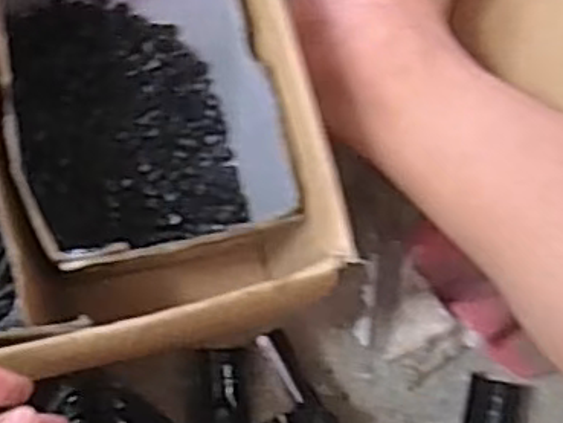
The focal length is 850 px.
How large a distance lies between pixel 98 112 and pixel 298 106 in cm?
15.0

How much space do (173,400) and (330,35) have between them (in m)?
0.246

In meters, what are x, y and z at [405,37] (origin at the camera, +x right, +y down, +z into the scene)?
(0.065, -0.099, 0.513)

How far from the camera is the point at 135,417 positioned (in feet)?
1.604

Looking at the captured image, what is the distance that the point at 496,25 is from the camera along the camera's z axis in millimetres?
573

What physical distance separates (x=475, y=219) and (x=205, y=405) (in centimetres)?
19.9

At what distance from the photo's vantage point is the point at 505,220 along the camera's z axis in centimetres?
47.4

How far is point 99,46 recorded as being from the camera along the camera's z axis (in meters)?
0.567

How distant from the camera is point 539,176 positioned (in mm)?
463

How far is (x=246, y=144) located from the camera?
0.578 meters

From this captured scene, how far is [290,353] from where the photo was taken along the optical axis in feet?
1.879

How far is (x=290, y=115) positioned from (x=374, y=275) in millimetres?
160

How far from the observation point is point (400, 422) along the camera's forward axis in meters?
0.587

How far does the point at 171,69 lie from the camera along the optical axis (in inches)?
22.85

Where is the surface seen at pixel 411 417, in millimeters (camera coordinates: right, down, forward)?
(74, 128, 590)

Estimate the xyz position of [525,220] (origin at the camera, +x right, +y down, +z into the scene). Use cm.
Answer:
(11.2, 0.3, 46.6)

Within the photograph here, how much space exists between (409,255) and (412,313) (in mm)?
37
